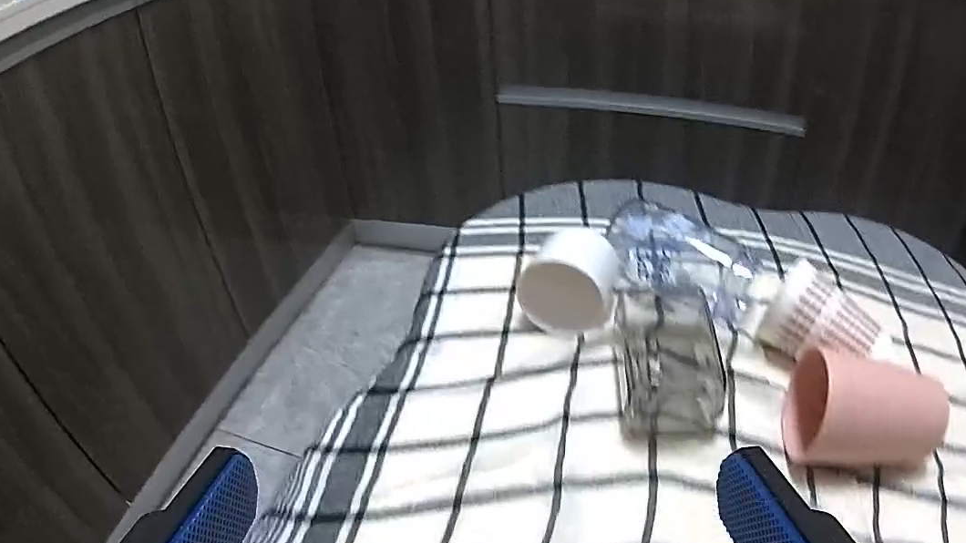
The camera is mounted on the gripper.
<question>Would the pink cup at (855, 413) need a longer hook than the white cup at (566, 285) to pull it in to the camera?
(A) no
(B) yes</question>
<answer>(A) no</answer>
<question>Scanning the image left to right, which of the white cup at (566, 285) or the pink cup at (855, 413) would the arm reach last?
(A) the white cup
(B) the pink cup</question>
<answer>(B) the pink cup</answer>
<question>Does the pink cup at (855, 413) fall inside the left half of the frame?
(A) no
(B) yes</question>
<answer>(A) no</answer>
